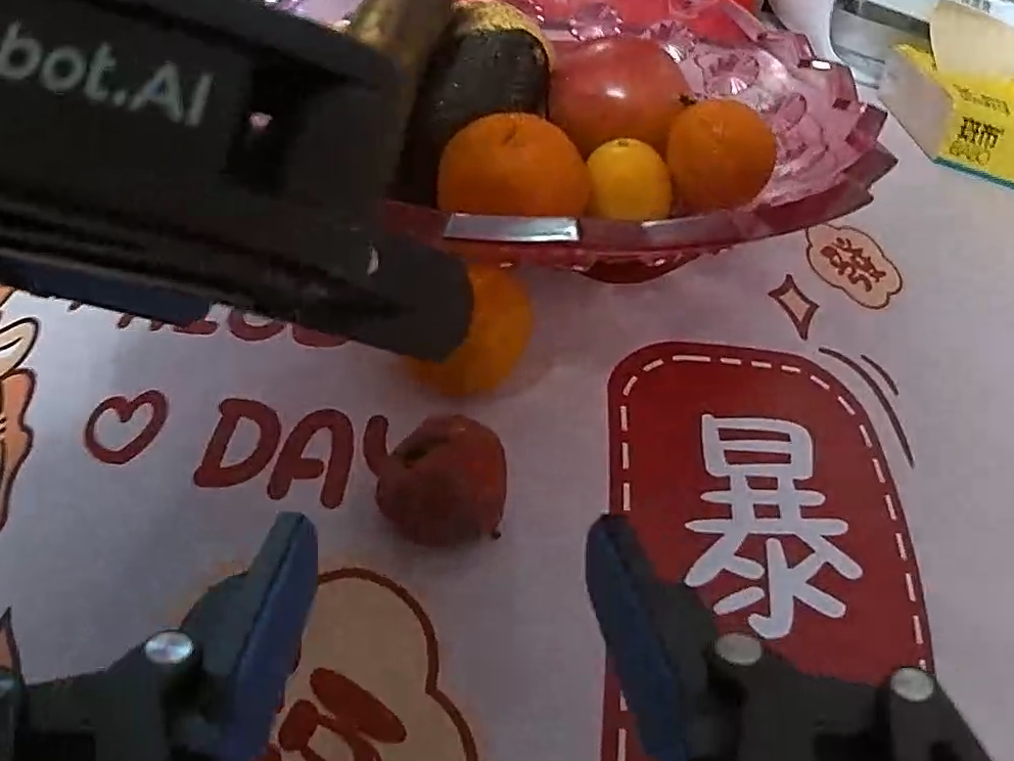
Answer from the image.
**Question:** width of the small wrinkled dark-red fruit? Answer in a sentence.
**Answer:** My estimate is 3.1 cm.

